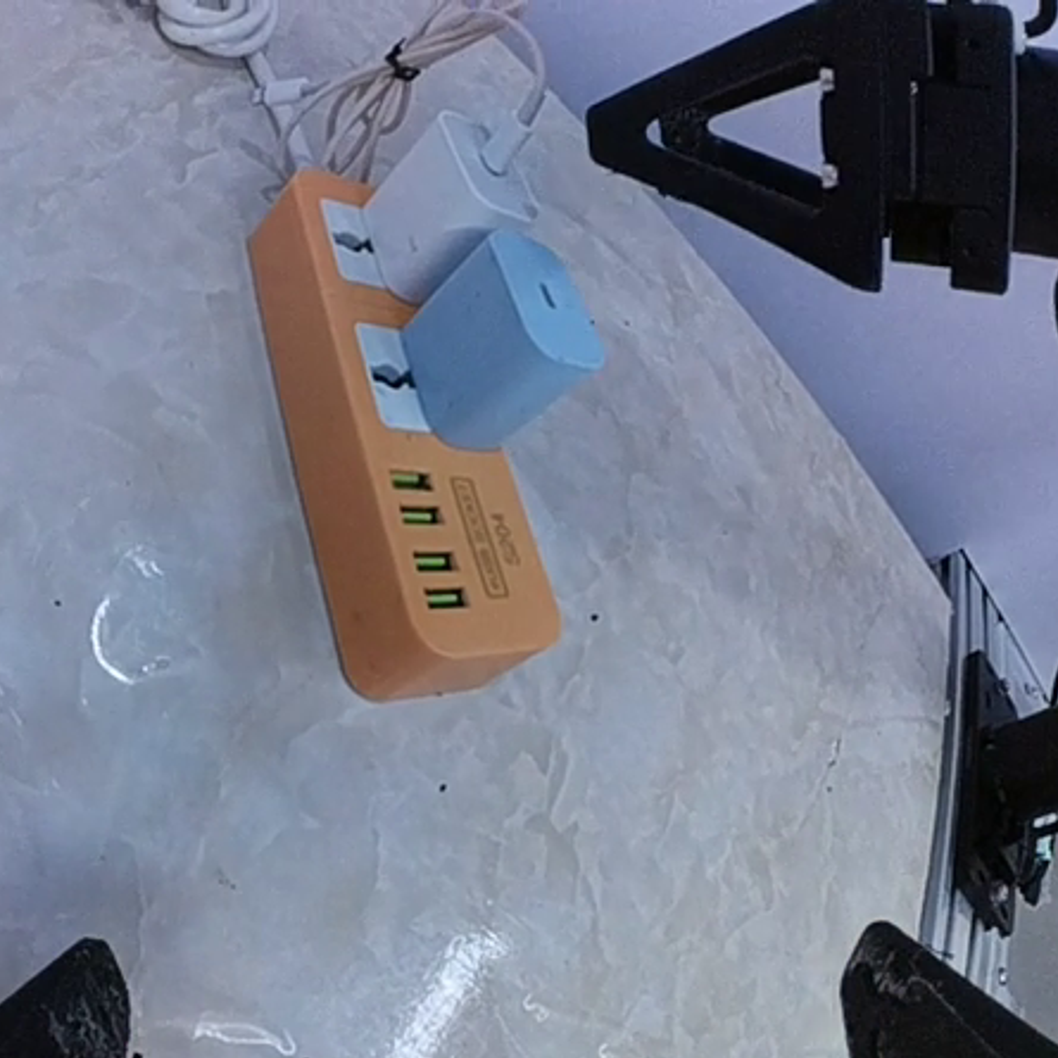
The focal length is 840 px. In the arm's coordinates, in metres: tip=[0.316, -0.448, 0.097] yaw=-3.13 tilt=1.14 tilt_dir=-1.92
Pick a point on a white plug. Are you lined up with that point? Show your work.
White plug: at (448, 196)
Going straight down, the gripper lands at: (231, 1004)
Offset right in the image ≈ 0.007 m
Offset up in the image ≈ 0.192 m
Image right, in the arm's axes = (cos(yaw), sin(yaw)) = (cos(-3.13), sin(-3.13)) = (-1.000, -0.012)
Image up, in the arm's axes = (-sin(yaw), cos(yaw)) = (0.012, -1.000)
Move = offset right × image right + offset up × image up = 0.007 × (-1.000, -0.012) + 0.192 × (0.012, -1.000) = (-0.005, -0.192) m
Target = tip + move = (0.316, -0.448) + (-0.005, -0.192) = (0.311, -0.640) m
Length of the move = √((-0.005)² + (-0.192)²) = 0.192 m
Lined up (within 0.02 m)? 0.192 ≥ 0.02, so no
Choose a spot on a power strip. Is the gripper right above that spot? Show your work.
Power strip: at (441, 600)
Going straight down, the gripper lands at: (231, 1004)
Offset right in the image ≈ 0.031 m
Offset up in the image ≈ 0.093 m
Image right, in the arm's axes = (cos(yaw), sin(yaw)) = (cos(-3.13), sin(-3.13)) = (-1.000, -0.012)
Image up, in the arm's axes = (-sin(yaw), cos(yaw)) = (0.012, -1.000)
Move = offset right × image right + offset up × image up = 0.031 × (-1.000, -0.012) + 0.093 × (0.012, -1.000) = (-0.030, -0.093) m
Target = tip + move = (0.316, -0.448) + (-0.030, -0.093) = (0.286, -0.541) m
Length of the move = √((-0.030)² + (-0.093)²) = 0.098 m
Lined up (within 0.02 m)? 0.098 ≥ 0.02, so no
